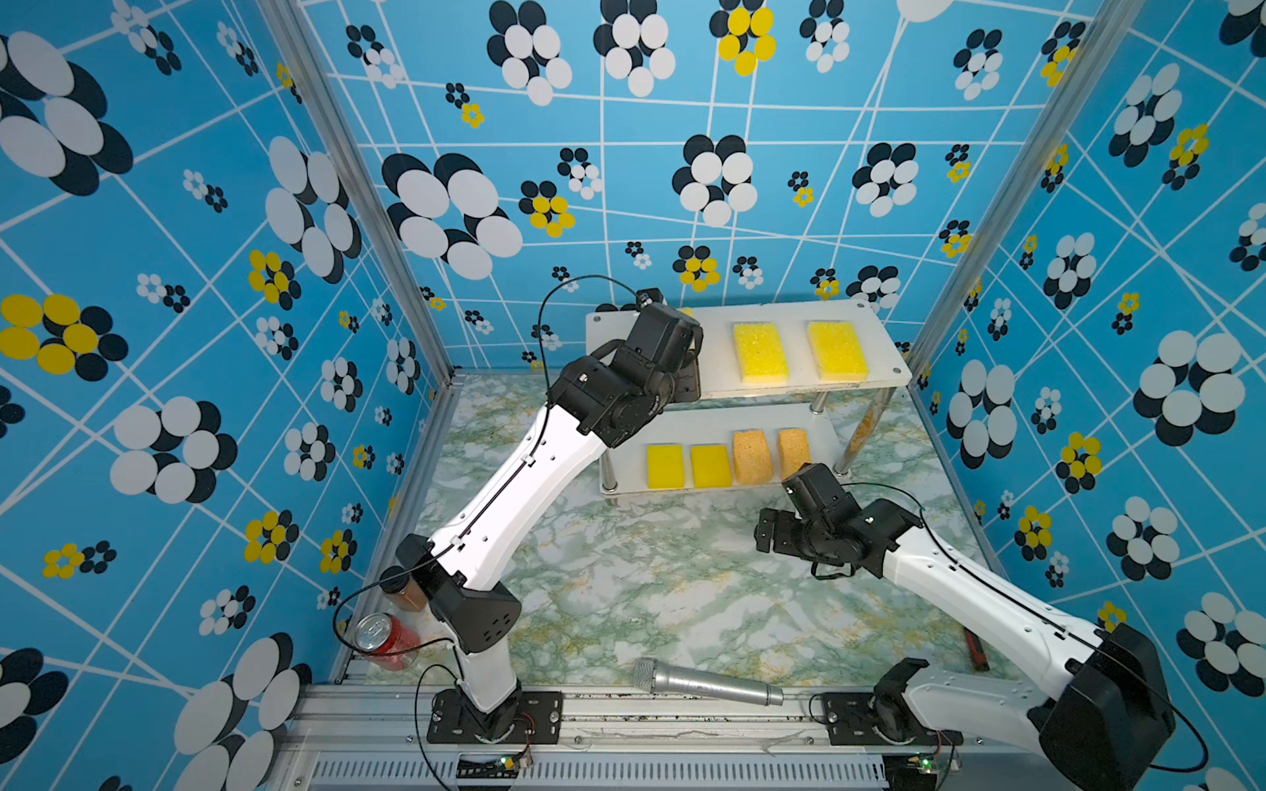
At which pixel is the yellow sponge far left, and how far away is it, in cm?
(664, 463), 97.2 cm
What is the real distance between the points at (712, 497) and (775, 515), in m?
0.258
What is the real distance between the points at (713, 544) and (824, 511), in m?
0.359
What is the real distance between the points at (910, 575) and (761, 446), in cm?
46.0
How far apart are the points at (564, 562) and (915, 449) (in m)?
0.795
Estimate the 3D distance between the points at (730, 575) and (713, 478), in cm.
18.2
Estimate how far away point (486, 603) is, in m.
0.444
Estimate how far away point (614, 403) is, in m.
0.455
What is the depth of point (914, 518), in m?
0.564
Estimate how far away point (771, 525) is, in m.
0.755
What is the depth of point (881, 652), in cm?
81.6
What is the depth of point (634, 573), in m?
0.907
